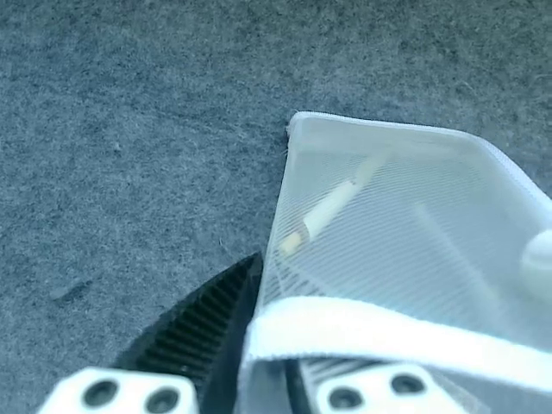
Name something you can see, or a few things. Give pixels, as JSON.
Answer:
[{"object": "mesh pouch", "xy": [405, 224]}]

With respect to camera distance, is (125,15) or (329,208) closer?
(329,208)

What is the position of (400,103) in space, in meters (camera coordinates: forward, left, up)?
(0.273, -0.088, 0.072)

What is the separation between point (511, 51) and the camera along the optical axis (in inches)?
10.72

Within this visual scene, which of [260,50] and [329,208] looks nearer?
[329,208]

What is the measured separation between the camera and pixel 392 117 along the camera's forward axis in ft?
0.894

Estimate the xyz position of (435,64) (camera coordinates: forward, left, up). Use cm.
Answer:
(27.4, -11.2, 10.0)

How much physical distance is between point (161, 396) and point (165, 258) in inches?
8.24

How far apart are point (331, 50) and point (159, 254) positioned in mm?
190

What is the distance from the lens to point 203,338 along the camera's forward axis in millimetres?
94

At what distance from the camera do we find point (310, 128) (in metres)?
0.270

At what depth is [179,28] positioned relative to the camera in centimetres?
28.9

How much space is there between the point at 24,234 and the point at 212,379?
262 millimetres

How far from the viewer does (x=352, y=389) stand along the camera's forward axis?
72mm

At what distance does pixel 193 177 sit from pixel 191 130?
1.34 inches

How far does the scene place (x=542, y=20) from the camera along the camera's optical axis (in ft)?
0.895

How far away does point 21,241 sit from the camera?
282 millimetres
